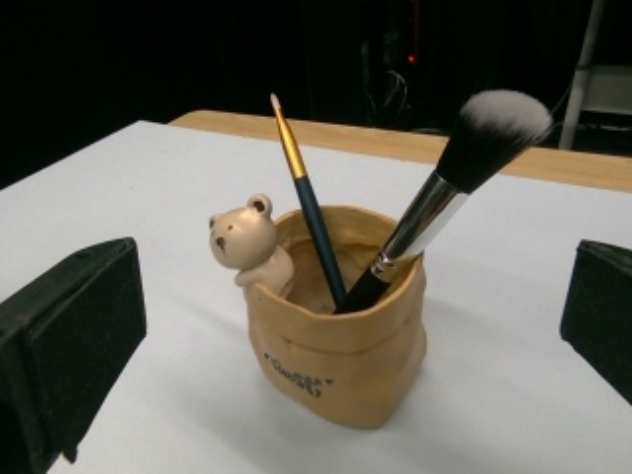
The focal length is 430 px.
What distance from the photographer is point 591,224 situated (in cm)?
28.6

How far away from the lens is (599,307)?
0.082 meters

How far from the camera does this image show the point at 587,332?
0.085 meters

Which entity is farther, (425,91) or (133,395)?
(425,91)

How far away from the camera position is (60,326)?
62 millimetres

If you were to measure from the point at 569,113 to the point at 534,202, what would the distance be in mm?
1302

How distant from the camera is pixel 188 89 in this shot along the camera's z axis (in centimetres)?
134.9

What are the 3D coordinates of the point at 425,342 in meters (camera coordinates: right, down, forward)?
(0.053, 0.051, 0.208)

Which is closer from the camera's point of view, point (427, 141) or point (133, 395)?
point (133, 395)

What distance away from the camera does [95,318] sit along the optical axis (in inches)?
2.79

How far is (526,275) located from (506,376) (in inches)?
3.01

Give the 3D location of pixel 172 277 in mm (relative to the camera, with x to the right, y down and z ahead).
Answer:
(-102, 29, 306)

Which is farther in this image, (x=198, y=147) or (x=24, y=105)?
(x=24, y=105)

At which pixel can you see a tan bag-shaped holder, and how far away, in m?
(336, 326), 0.152 m

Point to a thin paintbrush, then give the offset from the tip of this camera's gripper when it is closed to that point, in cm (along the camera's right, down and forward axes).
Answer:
(309, 210), offset (-1.1, -1.9, 8.6)

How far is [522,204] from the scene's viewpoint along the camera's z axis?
0.315m

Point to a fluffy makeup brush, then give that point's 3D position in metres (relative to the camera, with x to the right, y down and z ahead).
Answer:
(453, 178), at (0.047, -0.020, 0.148)

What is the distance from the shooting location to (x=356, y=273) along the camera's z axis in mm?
222

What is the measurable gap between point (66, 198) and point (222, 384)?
315 millimetres

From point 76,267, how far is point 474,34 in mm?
1669
